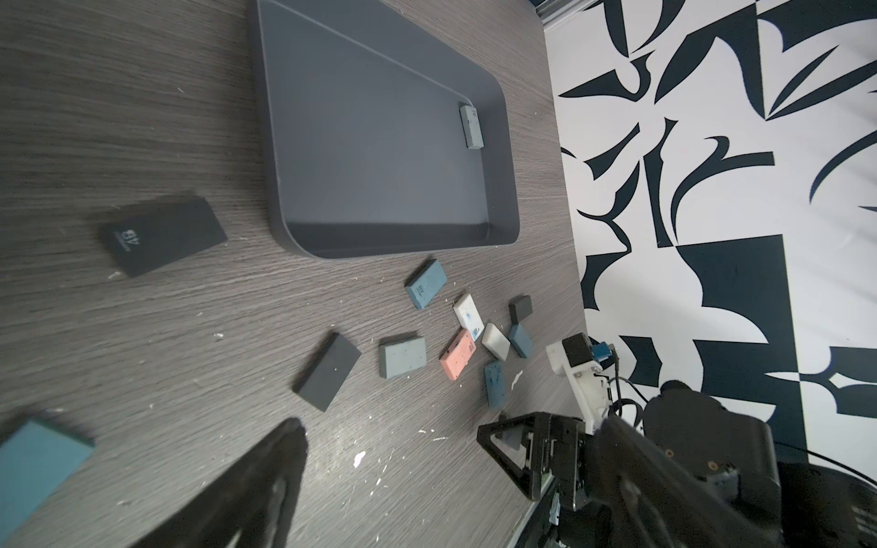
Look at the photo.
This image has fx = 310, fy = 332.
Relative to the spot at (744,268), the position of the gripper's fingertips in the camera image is lower.
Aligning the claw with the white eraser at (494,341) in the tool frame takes 0.06 m to the right and 0.16 m down.
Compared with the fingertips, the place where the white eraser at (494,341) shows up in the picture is higher.
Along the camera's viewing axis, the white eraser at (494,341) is 0.37 m out.
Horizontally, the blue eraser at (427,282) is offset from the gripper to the left.
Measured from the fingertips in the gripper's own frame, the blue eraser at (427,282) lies 0.02 m to the left, 0.06 m down and 0.19 m forward.
